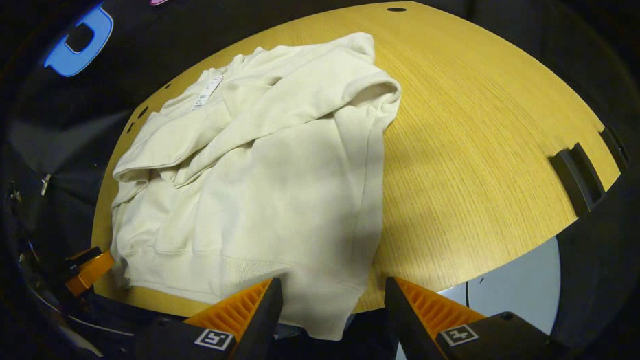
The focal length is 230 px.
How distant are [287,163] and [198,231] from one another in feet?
0.41

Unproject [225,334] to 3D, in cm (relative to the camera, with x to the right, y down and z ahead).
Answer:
(-4.0, 7.2, 6.3)

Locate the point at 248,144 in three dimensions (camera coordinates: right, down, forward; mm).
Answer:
(-80, -45, 236)

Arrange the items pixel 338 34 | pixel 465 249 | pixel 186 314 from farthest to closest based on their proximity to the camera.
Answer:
1. pixel 338 34
2. pixel 186 314
3. pixel 465 249

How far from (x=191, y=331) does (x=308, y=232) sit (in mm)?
129

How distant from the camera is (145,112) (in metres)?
0.55

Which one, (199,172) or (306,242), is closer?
(306,242)

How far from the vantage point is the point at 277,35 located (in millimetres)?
463

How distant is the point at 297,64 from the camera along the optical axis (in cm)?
28.8

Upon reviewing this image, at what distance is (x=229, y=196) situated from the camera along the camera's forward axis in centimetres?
20.7

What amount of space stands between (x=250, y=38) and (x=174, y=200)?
23.48 inches

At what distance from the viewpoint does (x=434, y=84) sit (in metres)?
0.22

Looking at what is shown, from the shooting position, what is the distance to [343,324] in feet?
0.47

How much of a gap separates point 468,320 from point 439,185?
0.423 ft

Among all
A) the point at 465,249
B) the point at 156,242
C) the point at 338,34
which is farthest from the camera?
the point at 338,34

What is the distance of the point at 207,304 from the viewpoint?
0.18 metres

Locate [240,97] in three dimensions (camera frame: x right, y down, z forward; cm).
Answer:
(-9.5, -11.3, 23.5)

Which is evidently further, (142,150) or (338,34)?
(338,34)

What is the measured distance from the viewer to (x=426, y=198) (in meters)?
0.17

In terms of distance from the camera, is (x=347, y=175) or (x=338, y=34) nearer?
(x=347, y=175)

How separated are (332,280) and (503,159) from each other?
0.677ft

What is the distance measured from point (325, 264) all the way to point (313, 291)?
1.10 inches

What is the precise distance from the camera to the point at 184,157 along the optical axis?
0.24 m
